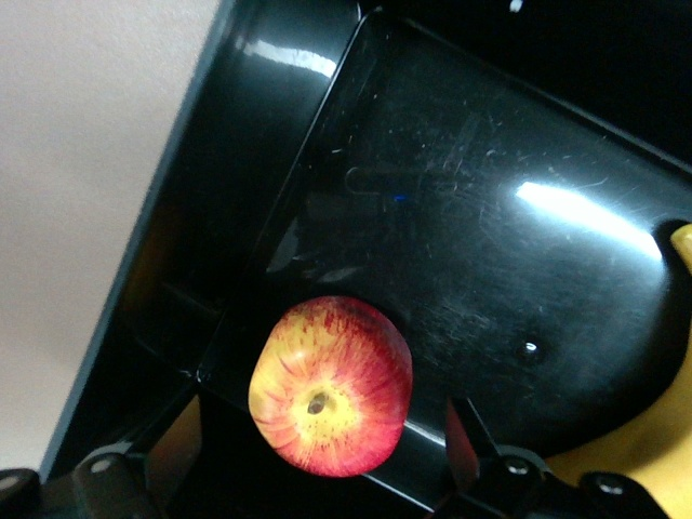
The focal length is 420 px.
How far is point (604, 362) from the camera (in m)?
0.208
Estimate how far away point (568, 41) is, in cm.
14.5
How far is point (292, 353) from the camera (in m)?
0.158
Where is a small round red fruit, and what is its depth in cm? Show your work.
Location: (332, 377)
Endpoints: (258, 361), (407, 410)
Apparent size = √((407 - 258)² + (410 - 361)²) = 157 px
Real size ≈ 6.1 cm
Depth = focal length · real size / apparent size = 420 · 6.1 / 157 = 16.3 cm
